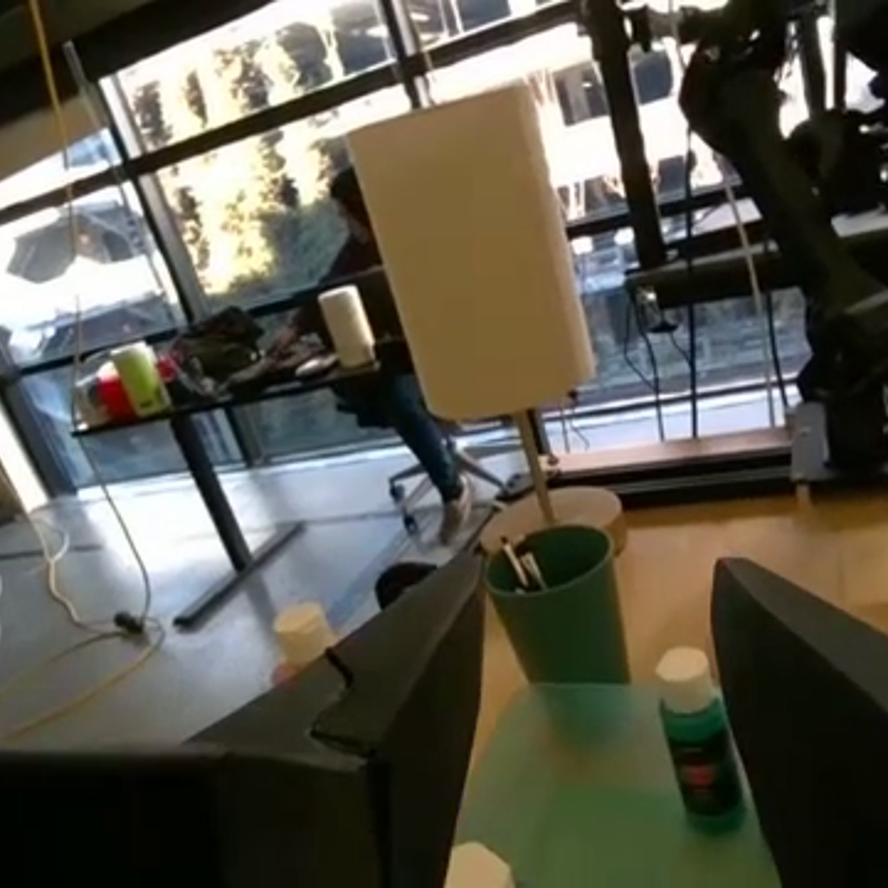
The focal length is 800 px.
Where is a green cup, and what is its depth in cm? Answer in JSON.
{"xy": [561, 620], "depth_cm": 47.5}
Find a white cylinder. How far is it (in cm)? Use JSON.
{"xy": [344, 309], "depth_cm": 225.6}
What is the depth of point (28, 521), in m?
4.531
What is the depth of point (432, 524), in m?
3.109
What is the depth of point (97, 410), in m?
2.539
